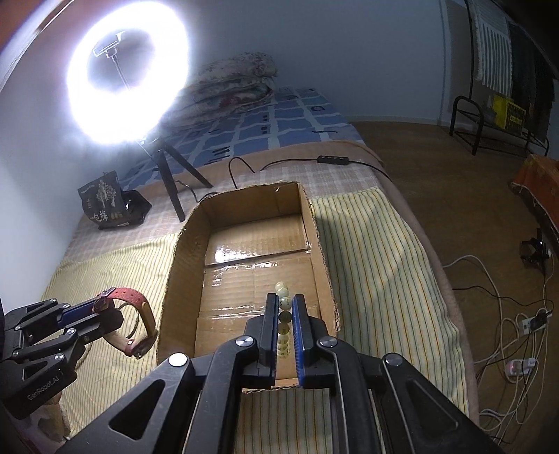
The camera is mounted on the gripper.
### Can you tell how far the spot at (347,235) is from the camera (cm)? Just the number.
29.8

### Can you tell how far the spot at (118,273) is from the camera (cm)? Just the number.
34.5

### Can you tell how far the spot at (374,117) is from the camera (cm)? Just the number.
141.4

### Can you tell how far the spot at (374,376) is from the camera (cm)? Just the number.
6.2

